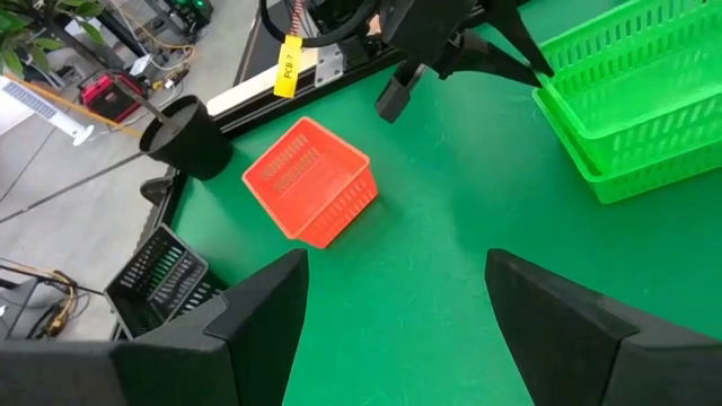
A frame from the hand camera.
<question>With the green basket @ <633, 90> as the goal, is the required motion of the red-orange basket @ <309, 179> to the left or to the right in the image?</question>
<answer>right</answer>
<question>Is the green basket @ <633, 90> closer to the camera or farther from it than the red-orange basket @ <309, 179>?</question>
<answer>closer</answer>
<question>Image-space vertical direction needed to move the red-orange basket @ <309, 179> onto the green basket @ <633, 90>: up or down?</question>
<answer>up</answer>
